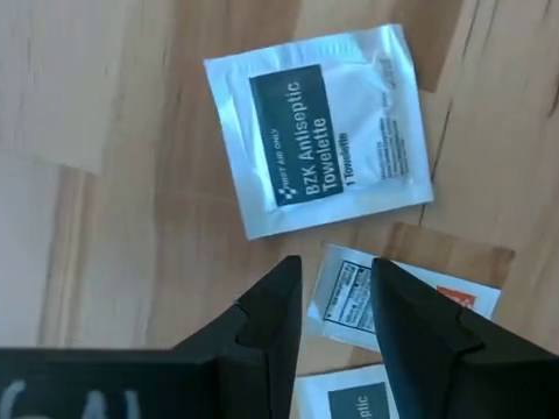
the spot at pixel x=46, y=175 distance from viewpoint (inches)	4
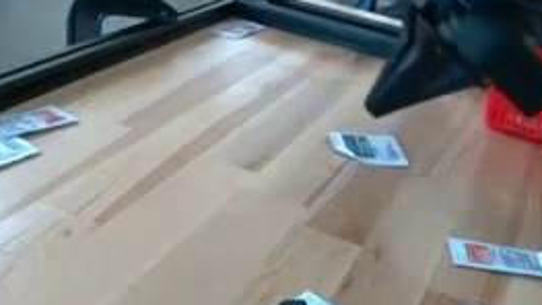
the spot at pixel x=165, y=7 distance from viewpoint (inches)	27
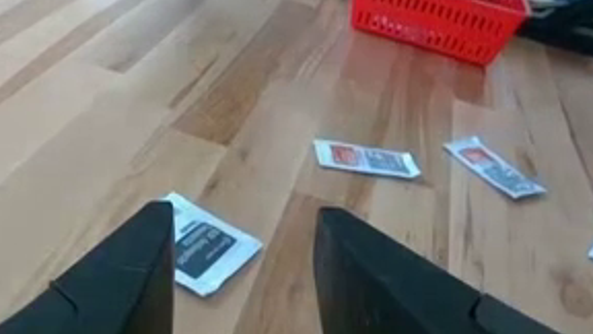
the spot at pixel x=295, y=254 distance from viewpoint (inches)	13
